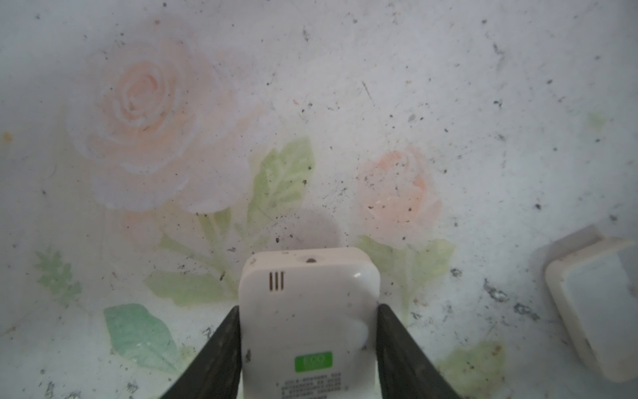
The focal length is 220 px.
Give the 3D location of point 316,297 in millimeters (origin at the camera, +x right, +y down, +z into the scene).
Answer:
(2, 37, 83)

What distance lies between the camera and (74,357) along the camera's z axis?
13.1 cm

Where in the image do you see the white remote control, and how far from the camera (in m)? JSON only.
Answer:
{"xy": [307, 297], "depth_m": 0.083}

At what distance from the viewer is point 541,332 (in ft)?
0.375

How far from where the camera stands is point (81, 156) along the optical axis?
0.131 meters

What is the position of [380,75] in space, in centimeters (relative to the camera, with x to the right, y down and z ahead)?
(3.7, -5.8, 12.0)

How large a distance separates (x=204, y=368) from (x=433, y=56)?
15.8 cm

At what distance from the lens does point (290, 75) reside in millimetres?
123

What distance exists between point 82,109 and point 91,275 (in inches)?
3.59

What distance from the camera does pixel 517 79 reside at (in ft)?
0.377

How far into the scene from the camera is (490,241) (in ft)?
0.380

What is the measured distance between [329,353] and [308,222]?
2.23 inches

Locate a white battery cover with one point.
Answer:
[593, 311]

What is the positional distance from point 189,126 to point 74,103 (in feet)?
0.237

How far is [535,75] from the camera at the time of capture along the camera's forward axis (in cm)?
11.4

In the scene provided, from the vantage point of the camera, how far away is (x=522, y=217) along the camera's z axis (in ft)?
0.377
